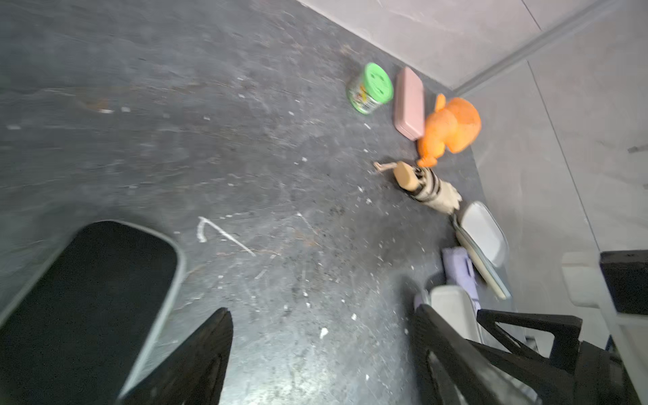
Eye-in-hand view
Input: Can you tell how far the wooden handle at column 405, row 175 is from the camera (cm)? Leave out the unit.
Output: 41.0
Input: Quick one: depth of the spot at pixel column 325, row 83 (cm)? Leave out the unit.
Output: 40.1
Input: What's the distance from my viewpoint to the spot at pixel column 279, row 183 (cm)? Leave out the unit.
Output: 30.1
Input: which is deeper the spot at pixel column 452, row 18 or the spot at pixel column 160, row 84
Output: spot at pixel column 452, row 18
Input: Which object, the spot at pixel column 309, row 115 or the spot at pixel column 138, row 208, has more distance to the camera?
Output: spot at pixel column 309, row 115
Input: camera to the spot at pixel column 210, row 159 distance pls
Answer in cm. Leave out the unit.
Output: 25.9
